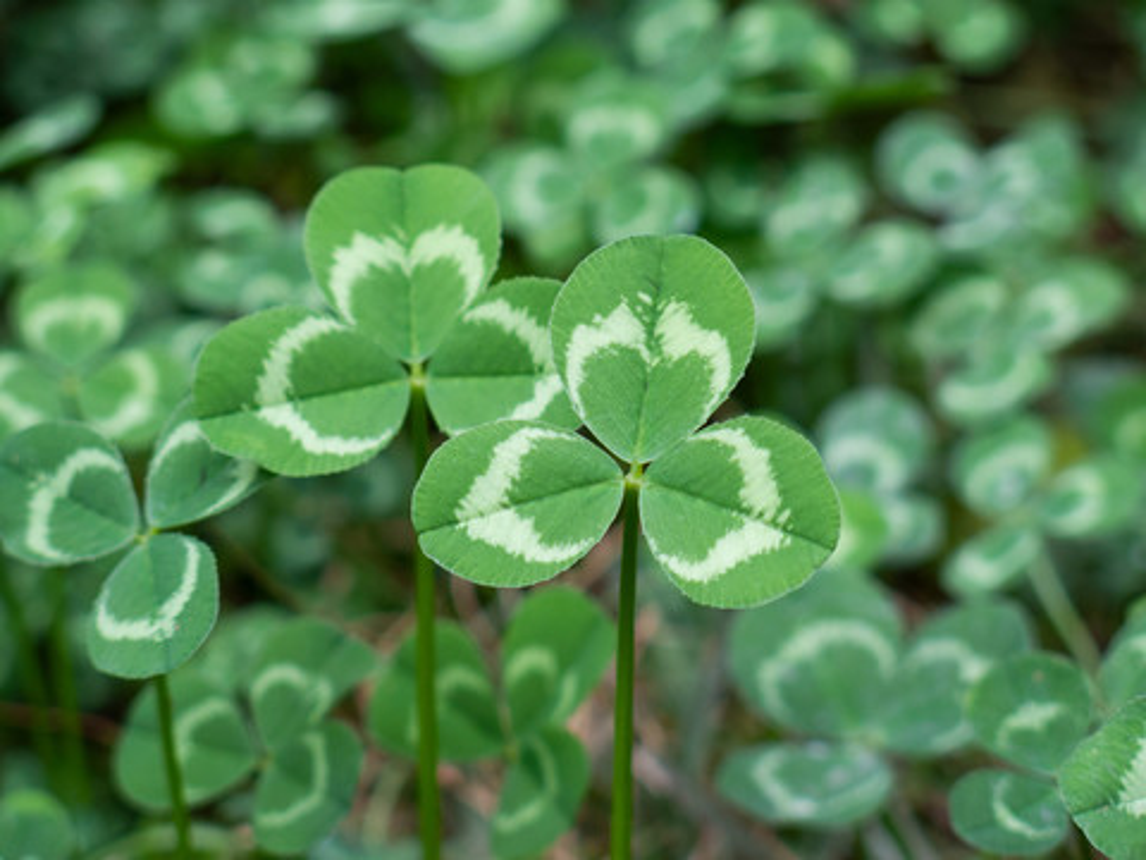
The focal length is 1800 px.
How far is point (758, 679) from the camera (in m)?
0.18
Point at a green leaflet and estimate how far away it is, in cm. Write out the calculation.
Location: (650, 340)
Edge pixels: (612, 450), (688, 237)
Size in the image = sqrt((688 - 612)^2 + (450 - 237)^2) = 226 px
Real size ≈ 1.9 cm
Depth = focal length * real size / size in the image = 1800 * 1.9 / 226 = 15.1 cm
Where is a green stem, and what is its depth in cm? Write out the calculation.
Location: (68, 691)
Edge pixels: (56, 569), (79, 803)
Size in the image = sqrt((79 - 56)^2 + (803 - 569)^2) = 235 px
Real size ≈ 2.5 cm
Depth = focal length * real size / size in the image = 1800 * 2.5 / 235 = 19.1 cm
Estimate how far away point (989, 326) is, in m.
0.24
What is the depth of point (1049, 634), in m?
0.22
